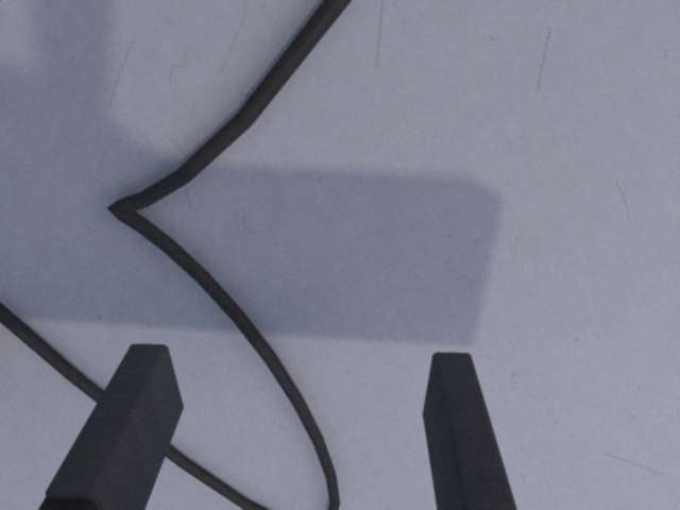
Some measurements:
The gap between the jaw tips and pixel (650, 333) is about 0.099 m.
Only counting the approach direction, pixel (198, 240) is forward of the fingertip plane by 0.030 m.
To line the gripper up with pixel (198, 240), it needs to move 0.030 m left.
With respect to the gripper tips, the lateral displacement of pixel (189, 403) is 0.044 m left.
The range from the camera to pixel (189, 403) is 0.158 m.
